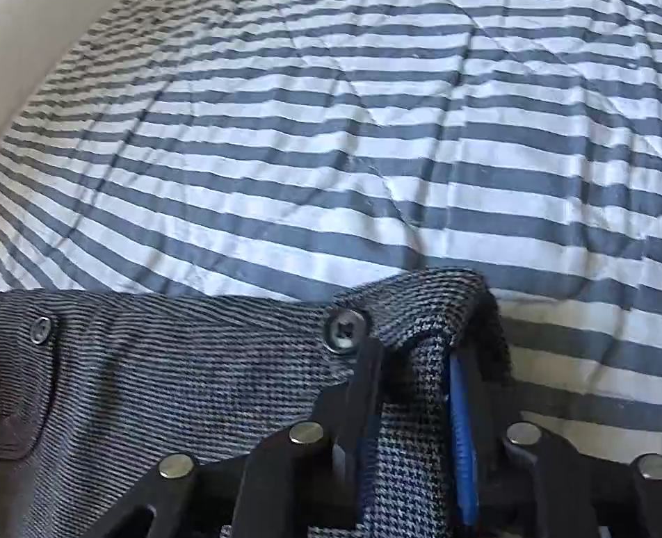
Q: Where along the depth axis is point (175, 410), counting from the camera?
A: 0.181 meters
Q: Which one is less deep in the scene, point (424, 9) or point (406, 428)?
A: point (406, 428)
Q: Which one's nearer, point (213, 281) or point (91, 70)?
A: point (213, 281)
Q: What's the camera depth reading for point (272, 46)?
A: 0.308 meters
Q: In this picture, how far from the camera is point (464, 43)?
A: 0.228 meters
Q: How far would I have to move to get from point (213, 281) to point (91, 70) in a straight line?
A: 0.473 meters
